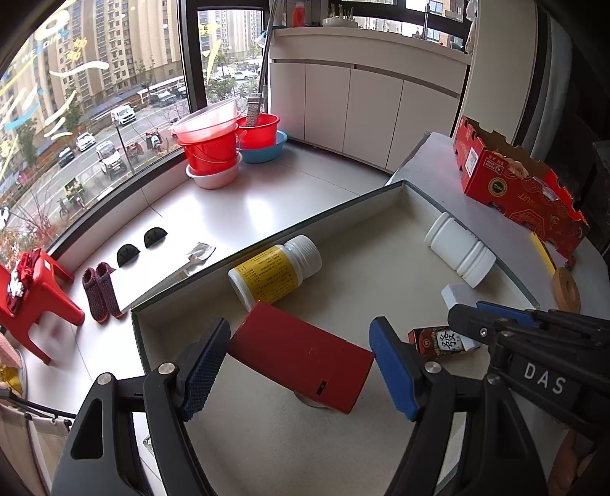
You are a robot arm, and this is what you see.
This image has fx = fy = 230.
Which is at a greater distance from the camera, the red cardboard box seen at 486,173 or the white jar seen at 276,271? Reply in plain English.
Looking at the red cardboard box seen at 486,173 and the white jar seen at 276,271, the one further back is the red cardboard box.
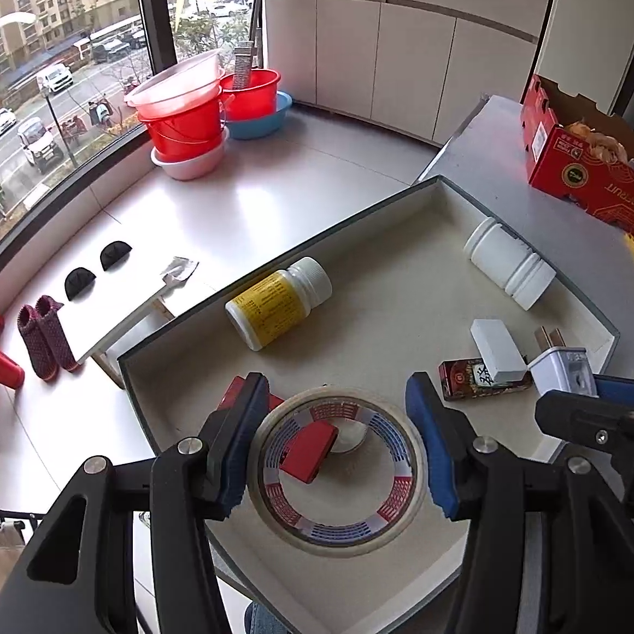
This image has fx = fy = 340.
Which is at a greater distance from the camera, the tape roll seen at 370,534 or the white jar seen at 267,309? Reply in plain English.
Looking at the tape roll seen at 370,534 and the white jar seen at 267,309, the one further back is the white jar.
